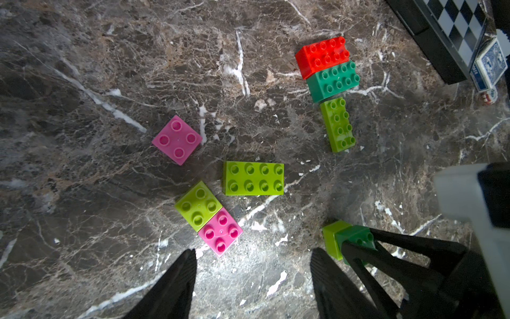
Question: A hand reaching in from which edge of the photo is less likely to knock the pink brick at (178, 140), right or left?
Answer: right

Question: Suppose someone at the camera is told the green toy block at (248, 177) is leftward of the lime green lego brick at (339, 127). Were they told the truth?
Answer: yes

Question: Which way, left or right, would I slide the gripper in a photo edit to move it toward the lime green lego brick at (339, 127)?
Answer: right

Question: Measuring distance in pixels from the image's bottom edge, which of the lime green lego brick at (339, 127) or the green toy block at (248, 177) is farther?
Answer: the lime green lego brick

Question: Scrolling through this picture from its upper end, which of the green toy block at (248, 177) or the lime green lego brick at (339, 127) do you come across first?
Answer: the lime green lego brick

